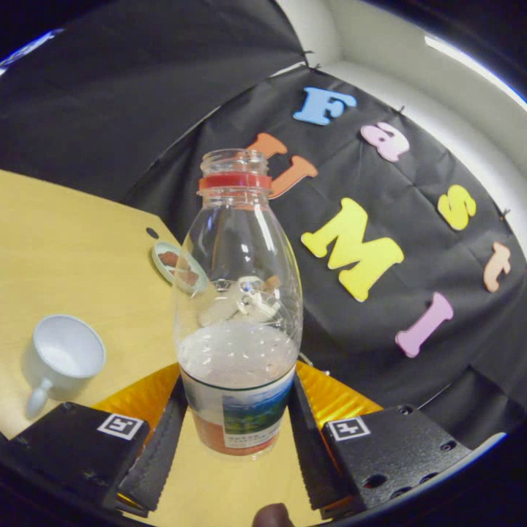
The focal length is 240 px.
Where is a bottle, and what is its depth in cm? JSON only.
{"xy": [236, 282], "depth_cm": 9.2}
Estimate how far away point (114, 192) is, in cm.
98.3
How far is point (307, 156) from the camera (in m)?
0.894
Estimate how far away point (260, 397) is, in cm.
9.6
